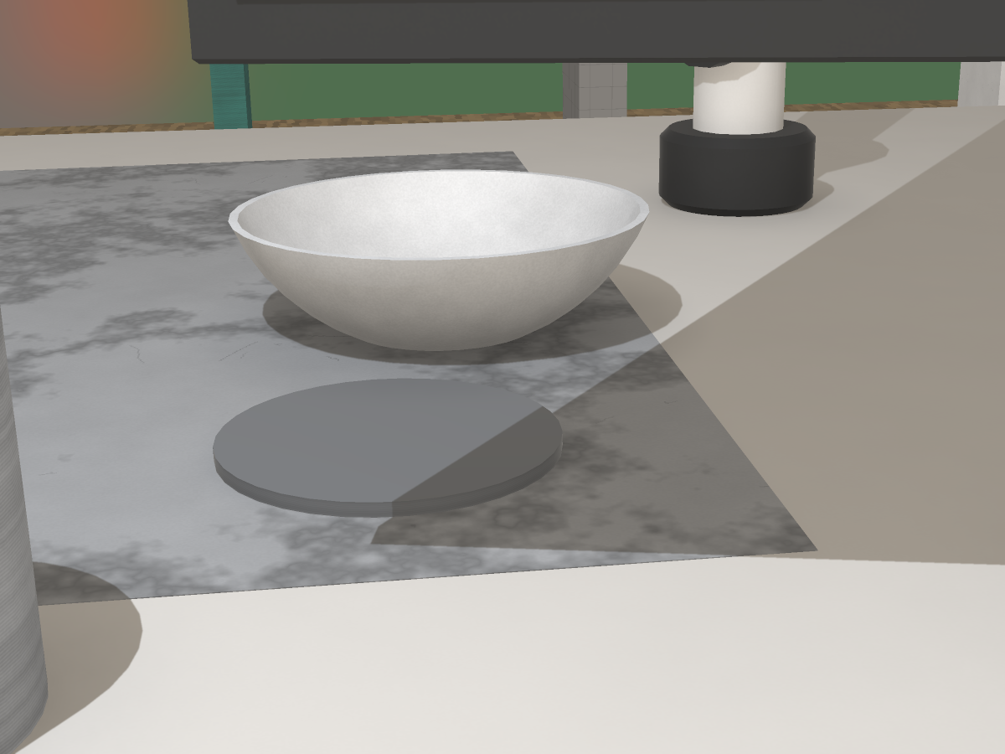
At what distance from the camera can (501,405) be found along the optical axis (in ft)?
1.418

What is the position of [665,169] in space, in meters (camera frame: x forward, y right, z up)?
(0.692, 0.074, 0.095)

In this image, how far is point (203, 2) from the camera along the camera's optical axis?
0.275 meters

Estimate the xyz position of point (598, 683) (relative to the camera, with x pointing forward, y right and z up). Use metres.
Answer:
(0.292, 0.019, -0.059)

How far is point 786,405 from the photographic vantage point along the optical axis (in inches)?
17.36

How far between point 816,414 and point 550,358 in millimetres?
92

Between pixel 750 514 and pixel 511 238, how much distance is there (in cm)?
22.4

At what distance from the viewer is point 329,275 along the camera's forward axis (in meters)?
0.459

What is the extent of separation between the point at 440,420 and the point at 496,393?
27mm

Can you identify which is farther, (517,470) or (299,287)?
(299,287)

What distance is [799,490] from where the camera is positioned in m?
0.381

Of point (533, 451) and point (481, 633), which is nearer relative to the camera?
point (481, 633)

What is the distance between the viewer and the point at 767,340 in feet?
1.644

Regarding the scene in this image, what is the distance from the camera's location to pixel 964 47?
0.862ft

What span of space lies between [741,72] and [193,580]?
1.361 ft

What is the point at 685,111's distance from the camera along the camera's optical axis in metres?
5.010

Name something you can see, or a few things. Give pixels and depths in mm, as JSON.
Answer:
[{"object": "bowl", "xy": [435, 229], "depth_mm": 573}]

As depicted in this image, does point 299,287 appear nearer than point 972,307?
Yes
